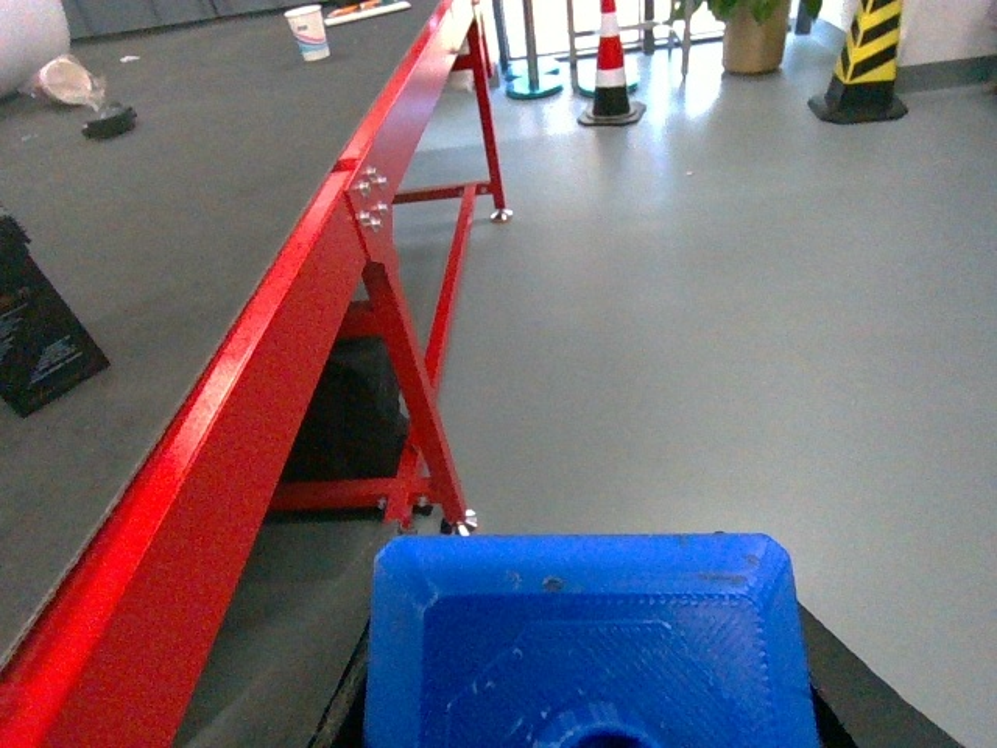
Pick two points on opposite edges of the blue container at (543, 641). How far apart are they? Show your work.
Real size ≈ 4.4 cm
Opposite edges: (371, 641), (801, 641)
Size in pixels = 801 − 371 = 430 px
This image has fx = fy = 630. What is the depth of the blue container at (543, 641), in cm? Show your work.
Distance from the camera = focal length × real size ÷ size in pixels = 630 × 4.4 ÷ 430 = 6.4 cm
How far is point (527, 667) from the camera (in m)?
0.060
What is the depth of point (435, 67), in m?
1.331
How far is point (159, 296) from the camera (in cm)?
59.0
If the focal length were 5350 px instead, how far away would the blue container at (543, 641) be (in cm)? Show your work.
Distance from the camera = focal length × real size ÷ size in pixels = 5350 × 4.4 ÷ 430 = 54.7 cm
